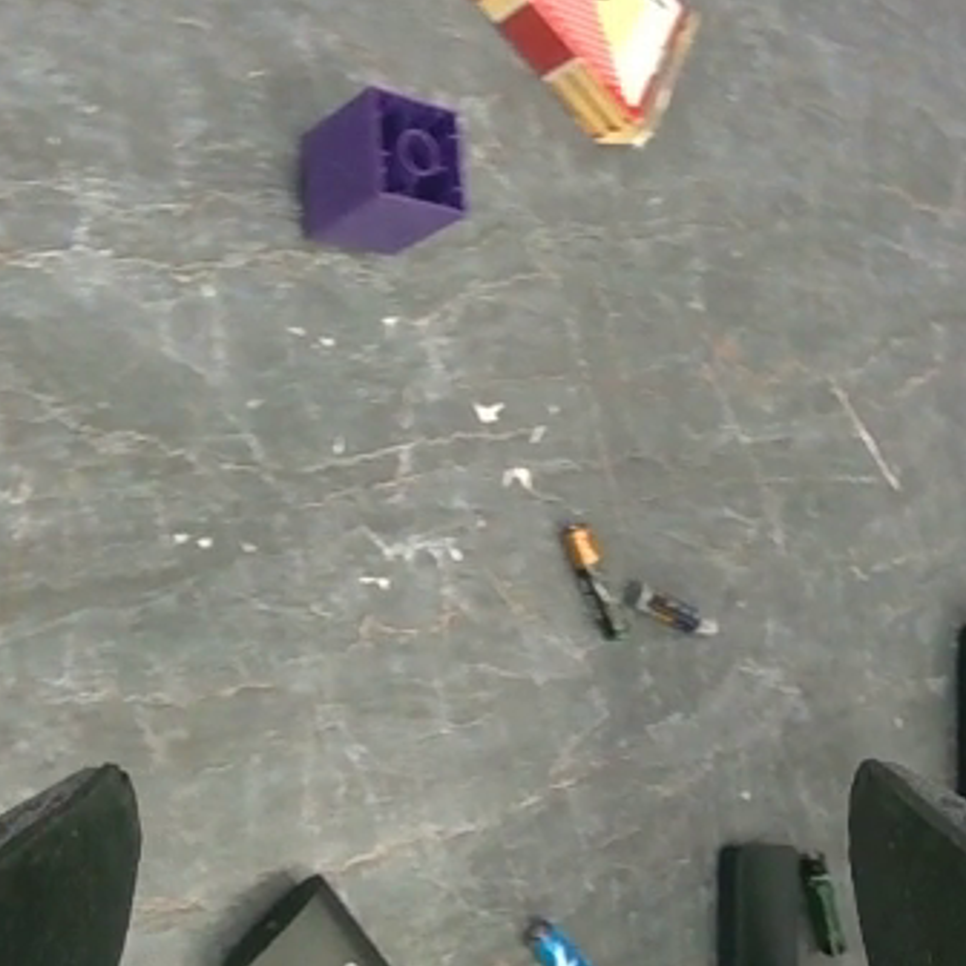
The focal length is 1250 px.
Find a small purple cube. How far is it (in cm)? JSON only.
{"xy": [386, 179], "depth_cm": 35.5}
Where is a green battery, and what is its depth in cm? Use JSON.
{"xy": [817, 869], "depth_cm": 50.7}
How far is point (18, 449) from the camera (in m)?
0.31
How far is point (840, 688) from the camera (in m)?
0.54
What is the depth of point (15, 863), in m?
0.11
